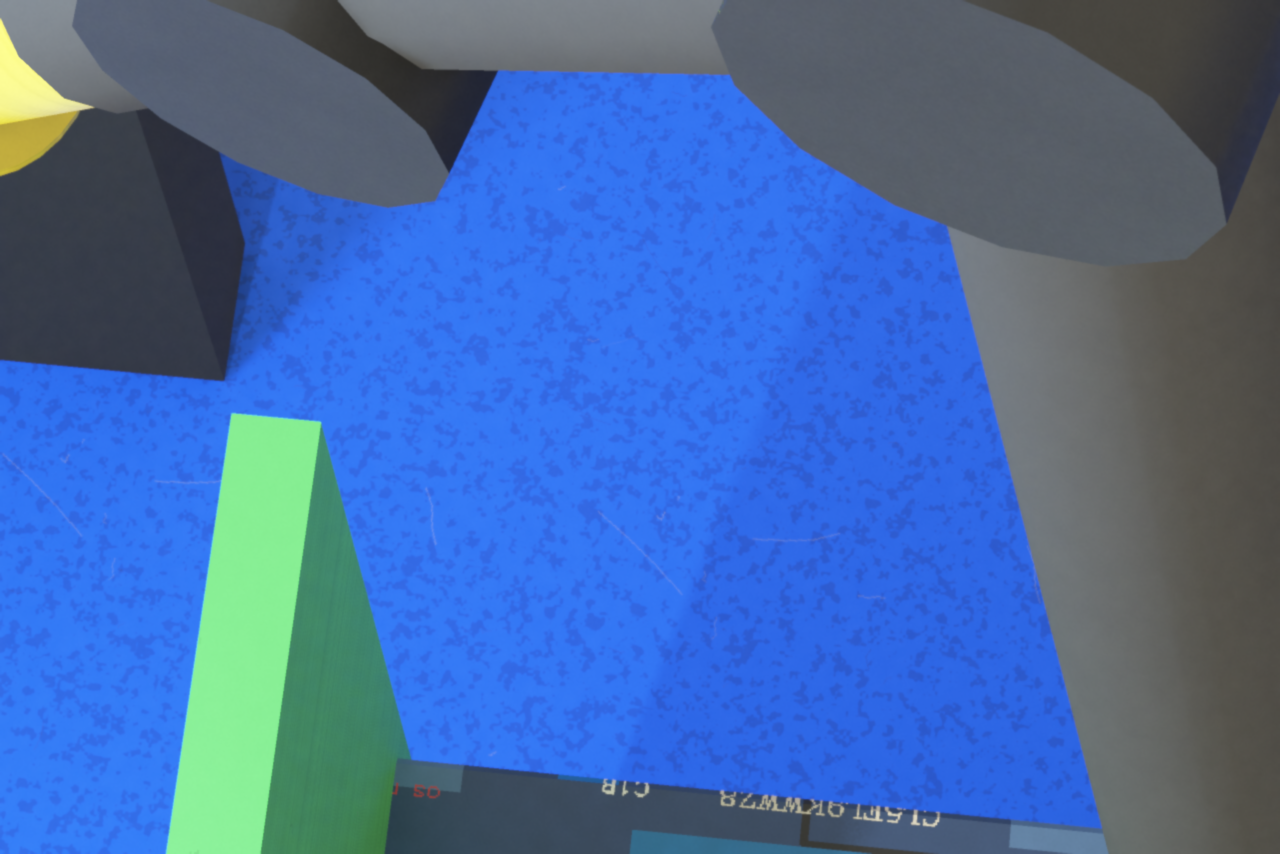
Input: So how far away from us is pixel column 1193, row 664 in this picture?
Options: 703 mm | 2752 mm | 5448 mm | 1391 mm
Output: 703 mm
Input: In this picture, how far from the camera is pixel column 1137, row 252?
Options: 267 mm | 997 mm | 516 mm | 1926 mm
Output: 516 mm
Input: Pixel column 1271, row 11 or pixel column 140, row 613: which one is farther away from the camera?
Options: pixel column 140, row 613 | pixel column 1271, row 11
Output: pixel column 140, row 613
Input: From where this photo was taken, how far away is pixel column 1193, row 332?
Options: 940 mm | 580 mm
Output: 580 mm
